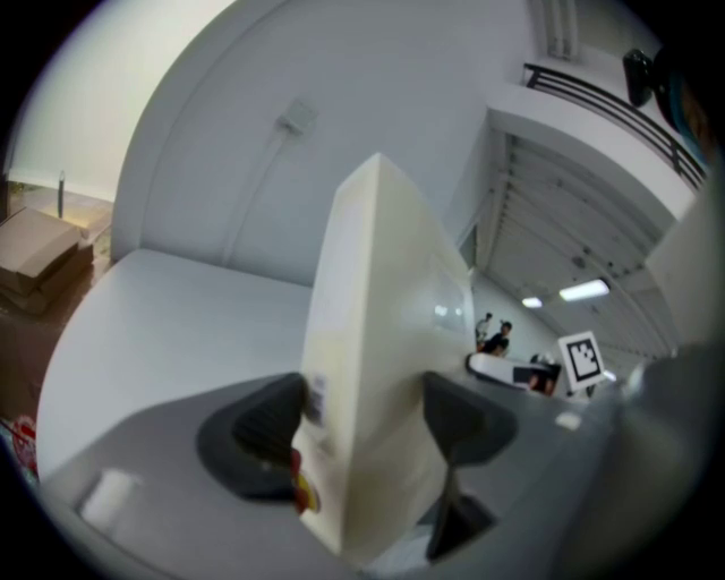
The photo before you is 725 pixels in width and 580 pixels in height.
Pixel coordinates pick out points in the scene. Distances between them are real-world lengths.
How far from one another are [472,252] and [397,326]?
3975 millimetres

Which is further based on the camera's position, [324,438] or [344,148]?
[344,148]

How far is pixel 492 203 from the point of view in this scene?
5.641 ft

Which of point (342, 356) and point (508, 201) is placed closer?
point (342, 356)

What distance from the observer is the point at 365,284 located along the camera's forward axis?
7.5 centimetres

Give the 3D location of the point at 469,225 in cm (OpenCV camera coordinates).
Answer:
(118.1, -71.1, 167.0)

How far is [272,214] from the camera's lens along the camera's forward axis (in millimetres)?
483

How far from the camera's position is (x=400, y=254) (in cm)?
9.6

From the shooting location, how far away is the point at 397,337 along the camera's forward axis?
85 millimetres

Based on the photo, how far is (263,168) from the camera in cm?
38.0

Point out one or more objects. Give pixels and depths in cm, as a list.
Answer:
- folder (385,341): 7.8 cm

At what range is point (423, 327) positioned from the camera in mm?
102

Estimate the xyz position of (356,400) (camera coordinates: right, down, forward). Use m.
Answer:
(-0.003, 0.045, 0.062)

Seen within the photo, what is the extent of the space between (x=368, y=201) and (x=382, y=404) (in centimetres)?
10.6

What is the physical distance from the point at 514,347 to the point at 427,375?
18.296ft

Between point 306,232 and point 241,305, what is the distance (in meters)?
0.353

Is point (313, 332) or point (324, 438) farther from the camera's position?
point (313, 332)

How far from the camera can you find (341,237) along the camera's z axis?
0.319 ft
